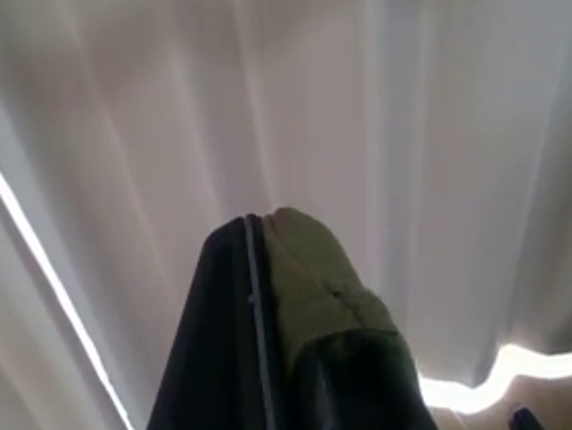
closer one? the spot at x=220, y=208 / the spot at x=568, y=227 The spot at x=220, y=208.
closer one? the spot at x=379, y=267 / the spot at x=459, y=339 The spot at x=379, y=267.
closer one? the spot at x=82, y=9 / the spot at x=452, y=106 The spot at x=82, y=9.
